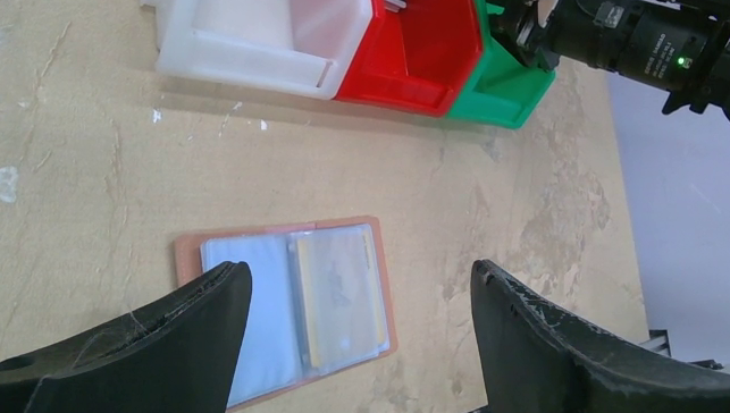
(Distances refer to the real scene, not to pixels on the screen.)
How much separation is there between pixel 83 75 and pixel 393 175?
232 millimetres

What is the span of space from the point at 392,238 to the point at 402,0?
21.7 cm

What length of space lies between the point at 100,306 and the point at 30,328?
0.100 ft

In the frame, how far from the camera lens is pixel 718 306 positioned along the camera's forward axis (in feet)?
2.163

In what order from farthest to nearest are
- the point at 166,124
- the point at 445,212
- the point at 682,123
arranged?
1. the point at 682,123
2. the point at 445,212
3. the point at 166,124

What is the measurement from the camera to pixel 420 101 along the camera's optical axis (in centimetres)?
39.4

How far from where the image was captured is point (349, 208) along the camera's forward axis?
0.374 metres

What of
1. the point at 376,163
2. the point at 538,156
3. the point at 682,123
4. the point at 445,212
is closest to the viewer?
the point at 376,163

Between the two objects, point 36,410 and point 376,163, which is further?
point 376,163

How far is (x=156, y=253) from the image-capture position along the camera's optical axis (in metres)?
0.278

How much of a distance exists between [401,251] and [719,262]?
53.0 centimetres

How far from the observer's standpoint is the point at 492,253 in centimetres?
48.3

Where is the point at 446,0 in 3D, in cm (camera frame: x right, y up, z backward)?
(6.9, 17.4, -40.2)

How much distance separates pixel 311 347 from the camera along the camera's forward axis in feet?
1.043

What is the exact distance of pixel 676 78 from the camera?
332 mm

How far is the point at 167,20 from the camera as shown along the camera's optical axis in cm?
25.2

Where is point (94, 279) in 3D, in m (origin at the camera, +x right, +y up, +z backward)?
(-0.139, -0.037, -0.257)

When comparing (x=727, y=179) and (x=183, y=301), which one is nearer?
(x=183, y=301)

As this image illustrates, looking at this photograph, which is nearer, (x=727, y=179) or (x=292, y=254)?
(x=292, y=254)

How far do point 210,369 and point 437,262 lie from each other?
1.075 feet

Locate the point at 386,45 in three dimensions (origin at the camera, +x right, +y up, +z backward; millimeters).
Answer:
(19, 142, -426)

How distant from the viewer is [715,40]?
0.313 metres

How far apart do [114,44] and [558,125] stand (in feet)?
1.714
